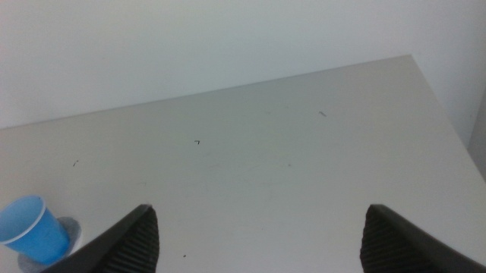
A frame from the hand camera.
Is the cup on the gripper's right or left side?
Left.
How far away along the pointing direction is the cup from the gripper fingertips?
Approx. 9.5 in.
How far should the fingers shift up or down, in the wrist frame, to be in line with the cup?
6.9 in down.
